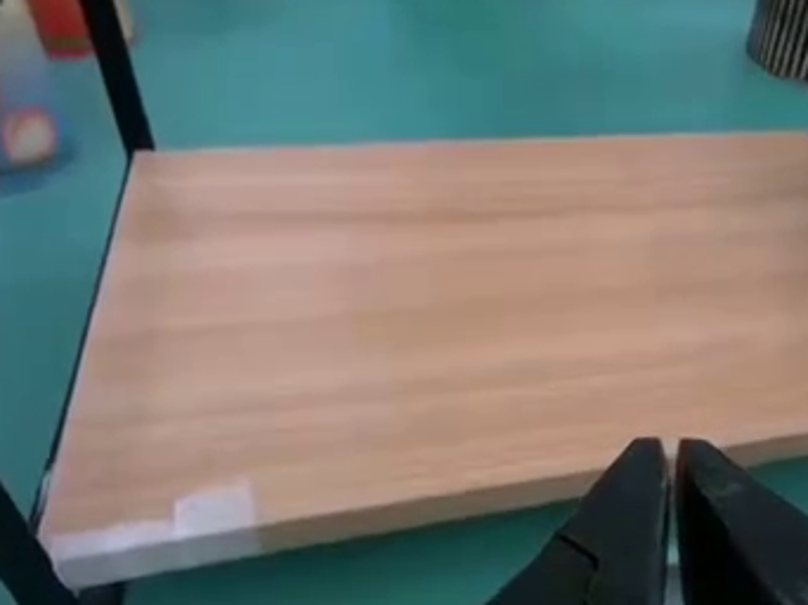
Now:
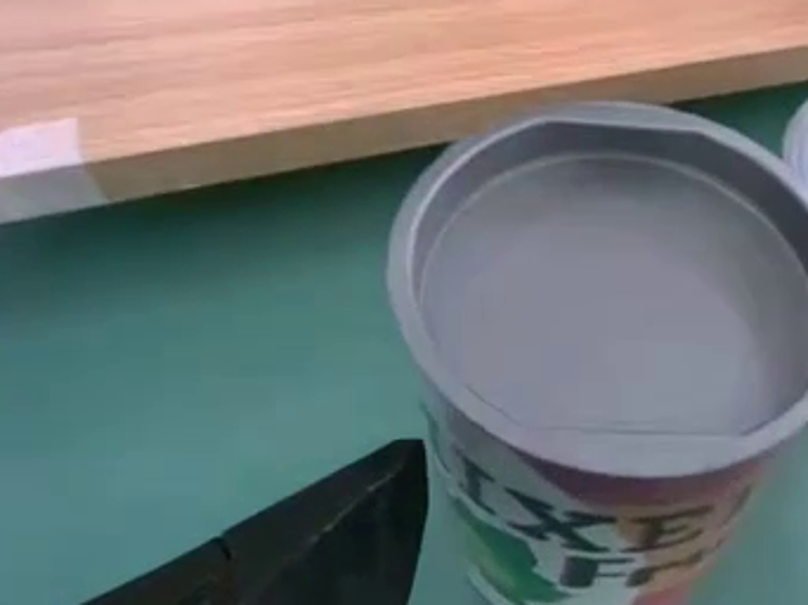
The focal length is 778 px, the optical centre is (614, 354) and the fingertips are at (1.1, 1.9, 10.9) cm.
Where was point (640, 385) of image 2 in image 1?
out of view
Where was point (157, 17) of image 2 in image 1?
[311, 388]
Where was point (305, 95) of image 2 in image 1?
[437, 466]
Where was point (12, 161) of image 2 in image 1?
[201, 522]
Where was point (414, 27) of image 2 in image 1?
[523, 401]
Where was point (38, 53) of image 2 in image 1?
[223, 418]
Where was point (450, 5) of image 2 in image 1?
[550, 382]
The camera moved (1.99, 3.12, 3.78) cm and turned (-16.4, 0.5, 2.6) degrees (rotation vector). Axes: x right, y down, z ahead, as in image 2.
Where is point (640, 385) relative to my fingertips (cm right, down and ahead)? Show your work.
Same point in image 1: out of view, so can't triangulate
Depth ≈ 11.0 cm
Right of the camera = (x - centre x) * depth / focal length = (640 - 614) * 11.0 / 778 = 0.4 cm
Down from the camera = (y - centre y) * depth / focal length = (385 - 354) * 11.0 / 778 = 0.4 cm
Offset = (right, down, depth) - fingertips = (0.4, 0.4, 11.0) - (1.1, 1.9, 10.9) = (-0.7, -1.5, 0.1) cm
Would closing now pinch that exact spot? maybe
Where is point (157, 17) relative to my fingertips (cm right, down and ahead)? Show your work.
Same point in image 1: (311, 388)
Lens distortion: small
Without the rotation = (311, 388) rotated by (16.4, -0.5, -2.6) degrees = (292, 176)
Parallax in y = 176 - 17 = 159 px
Pixels from centre = 176 - 354 = -178 px
Depth = (focal length * move down - pixels from centre * move ahead) / parallax = (778 * 3.12 - (-178) * 3.78) / 159 = (2427.36 - (-672.84)) / 159 = 3100.2 / 159 = 19.5 cm
Right of the camera ≈ -11.6 cm
Down from the camera ≈ -8.6 cm
Offset = (right, down, depth) - fingertips = (-11.6, -8.6, 19.5) - (1.1, 1.9, 10.9) = (-12.7, -10.5, 8.6) cm
Would closing now pinch that exact spot? no
